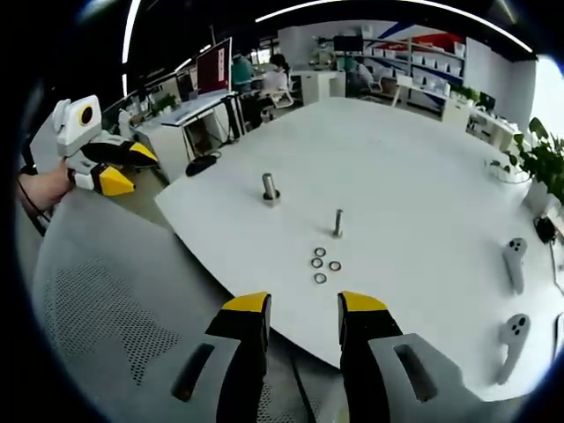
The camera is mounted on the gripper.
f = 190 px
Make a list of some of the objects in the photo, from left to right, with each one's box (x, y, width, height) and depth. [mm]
white desk: [134, 93, 111, 89]; 1493 mm
white desk: [156, 99, 408, 300]; 328 mm
computer monitor: [197, 38, 35, 56]; 560 mm
white desk: [291, 70, 54, 36]; 2911 mm
metal ring: [314, 273, 13, 12]; 255 mm
small metal bolt: [332, 209, 11, 29]; 299 mm

